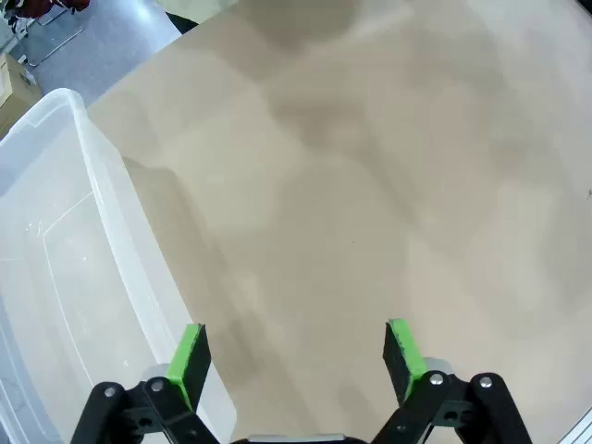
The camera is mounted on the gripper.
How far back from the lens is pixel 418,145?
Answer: 27.0 cm
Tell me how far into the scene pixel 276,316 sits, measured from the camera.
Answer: 25.7 cm
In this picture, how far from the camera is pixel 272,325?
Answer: 25.6 cm
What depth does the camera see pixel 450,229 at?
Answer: 25.3 cm
